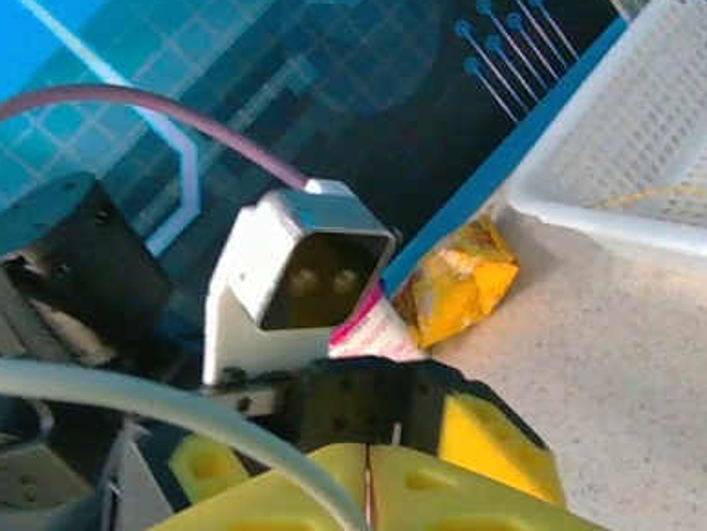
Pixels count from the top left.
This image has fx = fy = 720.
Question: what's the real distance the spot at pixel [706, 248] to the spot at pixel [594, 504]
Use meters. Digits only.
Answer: 0.176

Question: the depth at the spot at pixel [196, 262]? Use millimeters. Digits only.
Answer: 763

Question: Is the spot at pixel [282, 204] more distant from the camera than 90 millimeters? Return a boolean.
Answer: true

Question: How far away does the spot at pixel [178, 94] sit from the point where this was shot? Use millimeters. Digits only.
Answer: 707

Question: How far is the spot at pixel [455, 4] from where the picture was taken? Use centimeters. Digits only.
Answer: 77.3

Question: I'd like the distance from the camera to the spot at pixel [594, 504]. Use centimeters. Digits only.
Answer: 44.7

